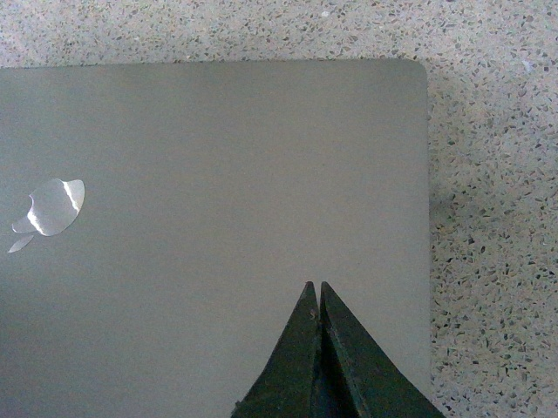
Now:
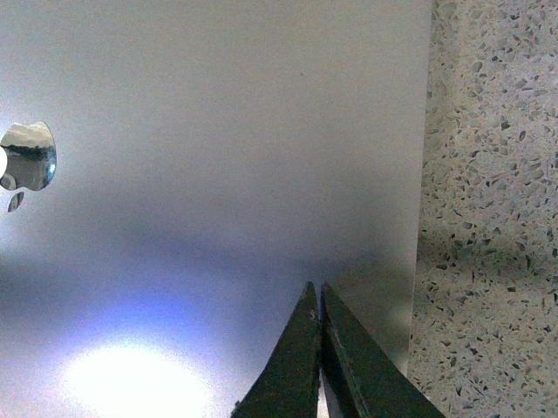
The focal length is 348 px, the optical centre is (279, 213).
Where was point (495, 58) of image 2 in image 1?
[464, 192]
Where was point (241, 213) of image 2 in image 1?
[280, 300]
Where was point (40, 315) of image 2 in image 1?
[118, 367]
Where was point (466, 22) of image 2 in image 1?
[444, 164]
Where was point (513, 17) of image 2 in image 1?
[476, 164]
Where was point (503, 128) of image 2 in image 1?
[469, 243]
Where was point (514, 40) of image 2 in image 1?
[477, 180]
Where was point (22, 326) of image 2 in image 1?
[103, 375]
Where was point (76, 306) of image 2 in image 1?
[148, 361]
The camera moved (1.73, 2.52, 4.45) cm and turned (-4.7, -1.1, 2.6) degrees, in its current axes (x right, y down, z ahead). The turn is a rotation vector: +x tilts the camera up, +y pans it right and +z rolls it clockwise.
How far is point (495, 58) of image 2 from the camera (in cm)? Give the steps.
Match in image 1: (464, 192)
Lens distortion: small
Without the rotation = (464, 192) rotated by (4.7, 1.1, -2.6) degrees = (473, 154)
Shift in y = 154 − 58 = 96 px
Pixels from centre = 154 − 213 = -59 px
Depth = (focal length × move down − pixels from centre × move ahead) ÷ shift = (348 × 2.52 − (-59) × 4.45) ÷ 96 = (876.96 − (-262.55)) ÷ 96 = 1139.51 ÷ 96 = 11.9 cm
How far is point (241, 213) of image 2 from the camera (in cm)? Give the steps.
Match in image 1: (280, 300)
Lens distortion: small
Without the rotation = (280, 300) rotated by (4.7, 1.1, -2.6) degrees = (290, 270)
Shift in y = 270 − 213 = 57 px
Pixels from centre = 270 − 213 = 57 px
Depth = (focal length × move down − pixels from centre × move ahead) ÷ shift = (348 × 2.52 − 57 × 4.45) ÷ 57 = (876.96 − 253.65) ÷ 57 = 623.31 ÷ 57 = 10.9 cm
